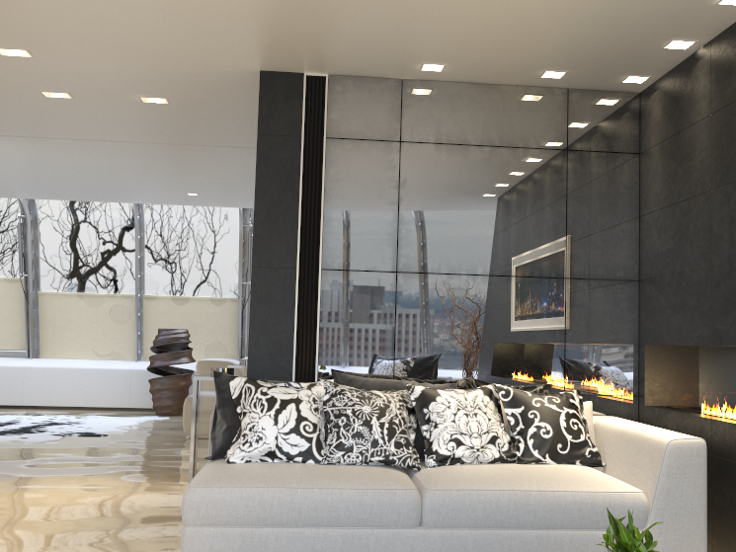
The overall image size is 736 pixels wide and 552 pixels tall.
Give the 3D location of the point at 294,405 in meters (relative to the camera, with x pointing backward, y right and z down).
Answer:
(-4.90, -0.41, 0.72)

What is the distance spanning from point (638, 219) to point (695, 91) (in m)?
1.09

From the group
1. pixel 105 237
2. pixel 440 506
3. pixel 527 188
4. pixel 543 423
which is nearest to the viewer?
pixel 440 506

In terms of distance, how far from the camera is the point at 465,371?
18.9 ft

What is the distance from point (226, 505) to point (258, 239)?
79.2 inches

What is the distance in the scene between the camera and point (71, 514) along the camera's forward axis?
5.53 m

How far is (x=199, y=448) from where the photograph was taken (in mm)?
5716

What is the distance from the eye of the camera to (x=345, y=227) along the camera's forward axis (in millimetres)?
5782

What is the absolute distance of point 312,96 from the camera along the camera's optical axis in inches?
230

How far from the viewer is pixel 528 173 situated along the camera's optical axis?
590cm

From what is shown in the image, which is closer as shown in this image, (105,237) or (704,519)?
(704,519)

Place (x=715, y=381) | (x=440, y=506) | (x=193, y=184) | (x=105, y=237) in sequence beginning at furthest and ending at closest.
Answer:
(x=105, y=237)
(x=193, y=184)
(x=715, y=381)
(x=440, y=506)

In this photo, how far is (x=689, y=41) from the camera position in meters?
4.98

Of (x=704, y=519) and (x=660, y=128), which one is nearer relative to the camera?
(x=704, y=519)

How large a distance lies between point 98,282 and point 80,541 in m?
8.98

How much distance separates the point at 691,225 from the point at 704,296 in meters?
0.46

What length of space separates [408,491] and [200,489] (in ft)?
3.32

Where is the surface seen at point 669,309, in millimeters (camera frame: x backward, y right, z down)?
(-5388, 1870, 209)

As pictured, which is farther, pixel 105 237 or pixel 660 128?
pixel 105 237

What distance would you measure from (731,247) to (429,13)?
2044 millimetres

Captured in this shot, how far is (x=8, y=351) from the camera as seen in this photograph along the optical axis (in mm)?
13342

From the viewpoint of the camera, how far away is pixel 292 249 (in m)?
5.75

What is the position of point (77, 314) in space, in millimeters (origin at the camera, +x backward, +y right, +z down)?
(-13366, -4382, 580)
